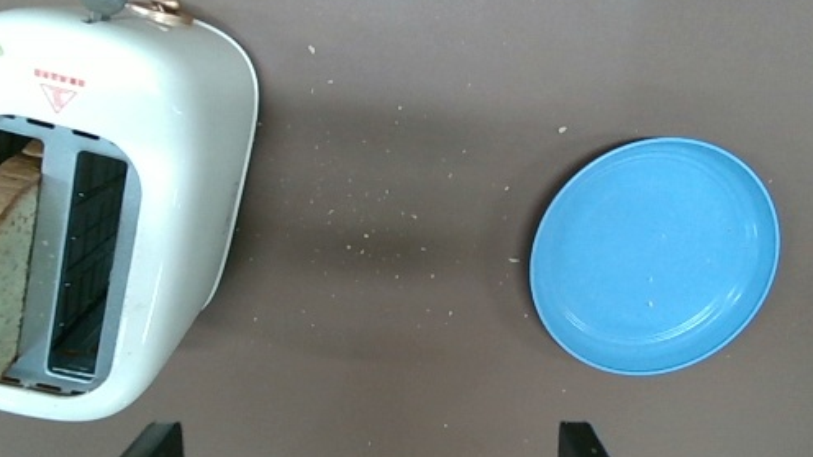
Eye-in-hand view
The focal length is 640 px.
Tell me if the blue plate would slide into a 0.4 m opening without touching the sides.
yes
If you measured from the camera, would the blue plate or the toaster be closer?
toaster
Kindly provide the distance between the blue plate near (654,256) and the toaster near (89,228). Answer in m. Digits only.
0.410
